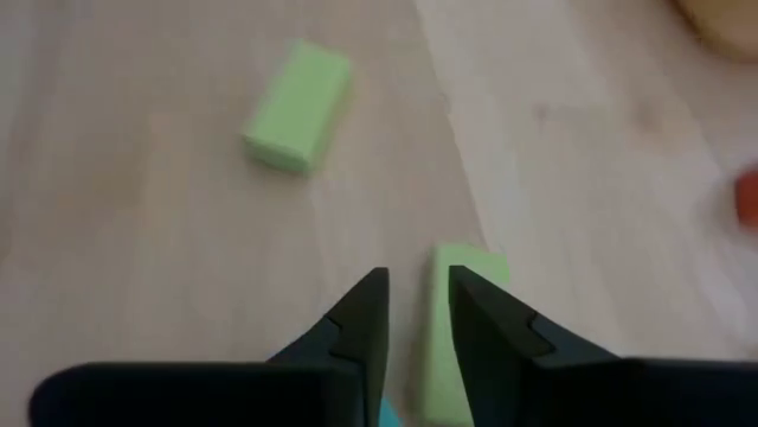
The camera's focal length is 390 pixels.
required gripper move to reach the green block located at (288, 129) - Left by 2 inches, then up by 1 inch, then forward by 3 inches.
